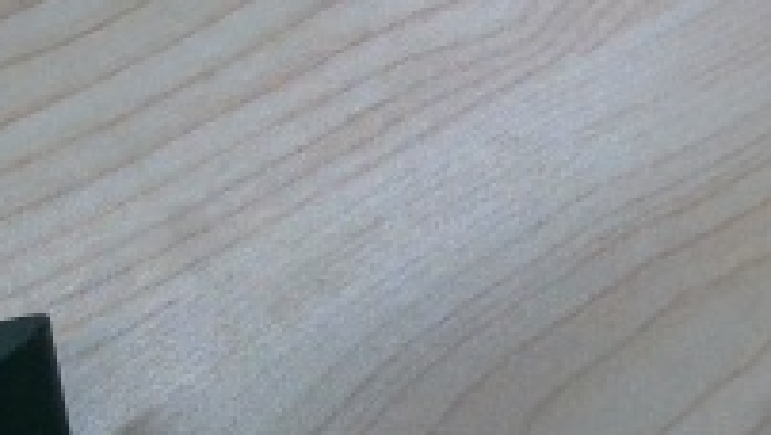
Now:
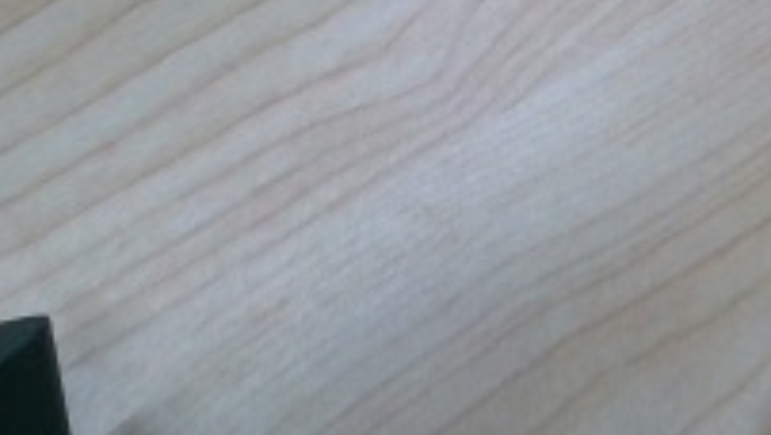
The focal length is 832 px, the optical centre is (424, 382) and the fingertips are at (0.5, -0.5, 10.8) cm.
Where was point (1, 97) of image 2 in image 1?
[106, 26]
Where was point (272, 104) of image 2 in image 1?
[366, 40]
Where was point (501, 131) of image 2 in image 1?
[585, 70]
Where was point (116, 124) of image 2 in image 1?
[216, 53]
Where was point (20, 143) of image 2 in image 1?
[125, 68]
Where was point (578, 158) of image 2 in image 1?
[659, 97]
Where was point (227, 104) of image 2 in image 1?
[321, 39]
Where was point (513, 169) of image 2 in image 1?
[596, 106]
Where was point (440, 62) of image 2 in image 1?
[526, 6]
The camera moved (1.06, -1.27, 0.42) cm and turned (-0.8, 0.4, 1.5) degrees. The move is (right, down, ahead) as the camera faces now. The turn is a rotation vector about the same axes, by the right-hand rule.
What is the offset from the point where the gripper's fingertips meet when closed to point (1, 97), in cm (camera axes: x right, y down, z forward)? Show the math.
In image 1: (106, 26)
Lens distortion: small
Without the rotation = (106, 26) rotated by (0.8, -0.4, -1.5) degrees = (88, 20)
Parallax in x = 88 − 1 = 87 px
Pixels from centre = 88 − 424 = -336 px
Depth = (focal length × move right − pixels from centre × move ahead) ÷ parallax = (832 × 1.06 − (-336) × 0.42) ÷ 87 = (881.92 − (-141.12)) ÷ 87 = 1023.04 ÷ 87 = 11.8 cm
Right of the camera = (x − centre x) × depth ÷ focal length = (1 − 424) × 11.8 ÷ 832 = -6.0 cm
Down from the camera = (y − centre y) × depth ÷ focal length = (97 − 382) × 11.8 ÷ 832 = -4.0 cm
Offset = (right, down, depth) − fingertips = (-6.0, -4.0, 11.8) − (0.5, -0.5, 10.8) = (-6.5, -3.5, 1.0) cm
Is that point where the fingertips would close? no
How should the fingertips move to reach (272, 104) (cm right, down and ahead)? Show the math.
In image 1: (366, 40)
Lens distortion: small
Without the rotation = (366, 40) rotated by (0.8, -0.4, -1.5) degrees = (351, 28)
Parallax in x = 351 − 272 = 79 px
Pixels from centre = 351 − 424 = -73 px
Depth = (focal length × move right − pixels from centre × move ahead) ÷ parallax = (832 × 1.06 − (-73) × 0.42) ÷ 79 = (881.92 − (-30.66)) ÷ 79 = 912.58 ÷ 79 = 11.6 cm
Right of the camera = (x − centre x) × depth ÷ focal length = (272 − 424) × 11.6 ÷ 832 = -2.1 cm
Down from the camera = (y − centre y) × depth ÷ focal length = (104 − 382) × 11.6 ÷ 832 = -3.9 cm
Offset = (right, down, depth) − fingertips = (-2.1, -3.9, 11.6) − (0.5, -0.5, 10.8) = (-2.6, -3.4, 0.8) cm
Is that point where the fingertips would close? no
